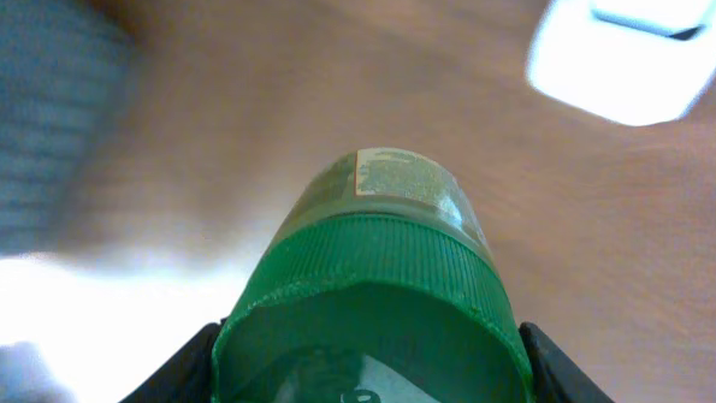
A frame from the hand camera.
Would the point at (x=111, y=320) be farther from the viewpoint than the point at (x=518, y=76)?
yes

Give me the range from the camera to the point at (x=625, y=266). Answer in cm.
26.1

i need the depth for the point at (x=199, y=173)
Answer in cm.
44.6

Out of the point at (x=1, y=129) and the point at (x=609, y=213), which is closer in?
point at (x=609, y=213)

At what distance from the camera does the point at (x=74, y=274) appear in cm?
51.1

